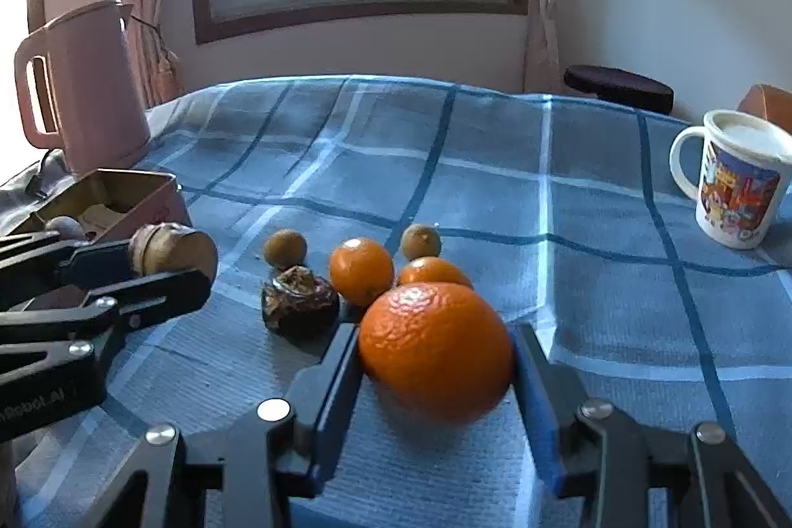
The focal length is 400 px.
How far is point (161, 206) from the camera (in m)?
0.241
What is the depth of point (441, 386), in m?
0.094
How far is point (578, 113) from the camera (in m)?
0.374
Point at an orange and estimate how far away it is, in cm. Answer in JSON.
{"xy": [436, 350], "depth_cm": 9.5}
